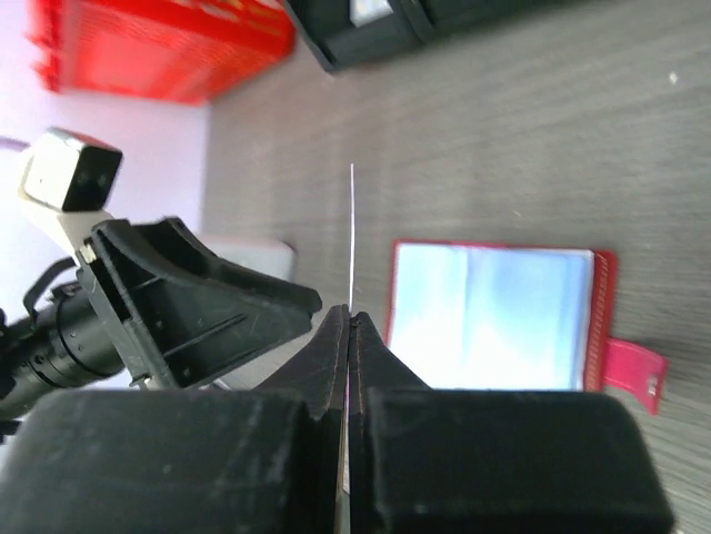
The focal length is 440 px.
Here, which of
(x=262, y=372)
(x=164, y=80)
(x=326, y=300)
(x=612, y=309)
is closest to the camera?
(x=612, y=309)

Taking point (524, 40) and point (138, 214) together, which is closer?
point (524, 40)

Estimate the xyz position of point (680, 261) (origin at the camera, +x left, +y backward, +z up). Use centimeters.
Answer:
(-13.5, -17.9, 0.2)

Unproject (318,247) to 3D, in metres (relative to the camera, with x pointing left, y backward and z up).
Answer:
(0.038, -0.425, 0.019)

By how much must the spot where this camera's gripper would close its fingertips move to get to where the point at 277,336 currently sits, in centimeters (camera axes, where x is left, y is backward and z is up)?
(3.6, -5.9, -1.5)

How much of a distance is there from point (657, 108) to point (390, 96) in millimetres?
200

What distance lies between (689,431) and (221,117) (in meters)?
0.706

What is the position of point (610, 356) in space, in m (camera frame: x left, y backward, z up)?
(-0.116, -0.197, -0.041)

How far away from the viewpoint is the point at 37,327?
0.244 metres

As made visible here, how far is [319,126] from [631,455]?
43.8 centimetres

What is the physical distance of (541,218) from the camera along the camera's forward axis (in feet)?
0.762

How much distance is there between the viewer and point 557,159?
22.7cm

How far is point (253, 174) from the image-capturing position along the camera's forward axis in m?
0.574

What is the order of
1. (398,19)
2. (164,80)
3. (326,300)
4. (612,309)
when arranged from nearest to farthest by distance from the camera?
(612,309)
(398,19)
(326,300)
(164,80)

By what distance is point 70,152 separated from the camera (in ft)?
0.740

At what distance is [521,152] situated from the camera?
24.4cm

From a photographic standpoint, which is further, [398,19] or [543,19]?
[398,19]

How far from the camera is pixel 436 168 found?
29.9 centimetres

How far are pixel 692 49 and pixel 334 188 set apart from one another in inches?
10.93

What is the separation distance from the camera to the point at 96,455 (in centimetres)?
3.1

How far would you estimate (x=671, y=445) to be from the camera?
0.587 feet

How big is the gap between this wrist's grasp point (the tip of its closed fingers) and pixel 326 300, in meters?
0.261

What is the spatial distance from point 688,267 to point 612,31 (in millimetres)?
118

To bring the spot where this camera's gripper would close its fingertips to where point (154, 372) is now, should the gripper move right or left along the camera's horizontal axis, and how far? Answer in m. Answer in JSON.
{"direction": "left", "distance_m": 0.091}

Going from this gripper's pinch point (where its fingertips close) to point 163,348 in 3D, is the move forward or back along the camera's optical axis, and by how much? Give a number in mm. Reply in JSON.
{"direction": "forward", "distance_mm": 51}

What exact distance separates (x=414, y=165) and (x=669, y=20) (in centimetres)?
16.3

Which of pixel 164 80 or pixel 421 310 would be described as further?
pixel 164 80
